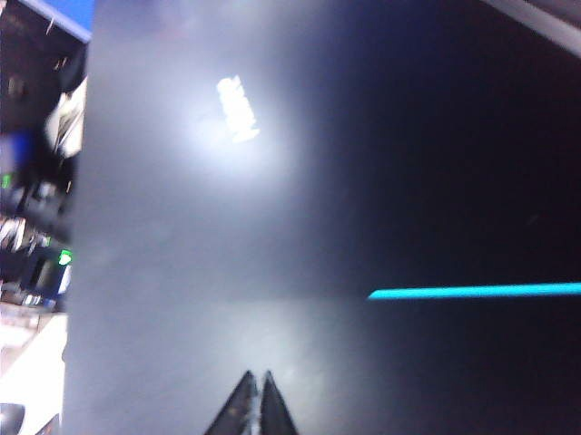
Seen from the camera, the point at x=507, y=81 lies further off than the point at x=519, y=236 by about 3.7cm.
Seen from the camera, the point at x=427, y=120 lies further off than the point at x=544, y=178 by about 3.1cm.
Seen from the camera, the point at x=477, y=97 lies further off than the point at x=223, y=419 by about 13.7cm.
